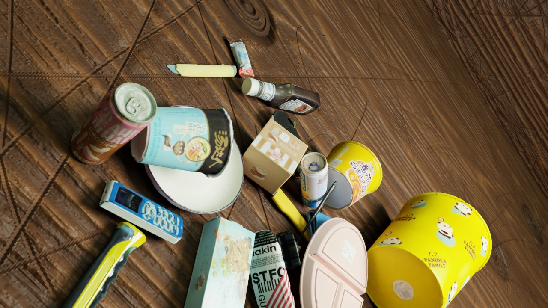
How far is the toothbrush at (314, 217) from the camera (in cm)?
78.1
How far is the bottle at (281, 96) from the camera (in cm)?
86.5
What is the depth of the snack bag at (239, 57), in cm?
86.1
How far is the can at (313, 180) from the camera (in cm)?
79.2
